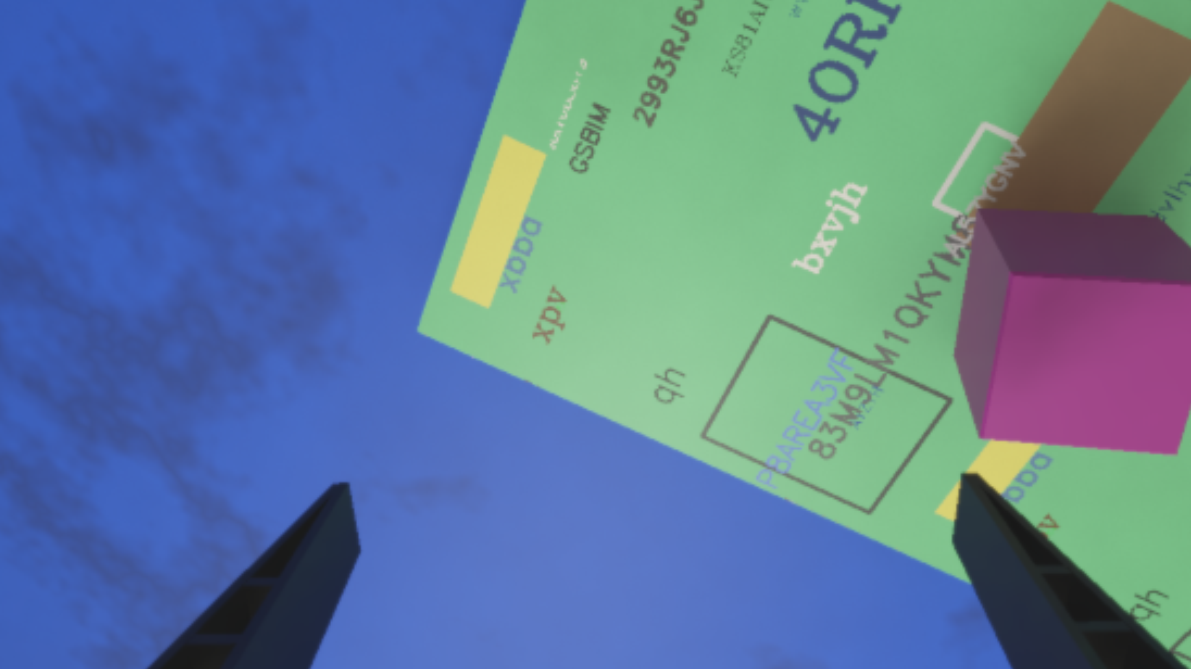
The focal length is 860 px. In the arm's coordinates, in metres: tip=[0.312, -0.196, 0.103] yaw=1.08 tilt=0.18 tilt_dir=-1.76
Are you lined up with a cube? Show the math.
Cube: pixel (1083, 329)
Going straight down, the gripper lands at: (700, 333)
Gap right in the picture ≈ 0.069 m
Gap up in the picture ≈ 0.023 m
Picture right, in the arm's axes = (cos(yaw), sin(yaw)) = (cos(1.08), sin(1.08)) = (0.471, 0.882)
Picture up, in the arm's axes = (-sin(yaw), cos(yaw)) = (-0.882, 0.471)
Move = gap right × picture right + gap up × picture up = 0.069 × (0.471, 0.882) + 0.023 × (-0.882, 0.471) = (0.012, 0.072) m
Goal = tip + move = (0.312, -0.196) + (0.012, 0.072) = (0.324, -0.124) m
Length of the move = √(0.012² + 0.072²) = 0.073 m
Lined up (within 0.02 m)? 0.073 ≥ 0.02, so no
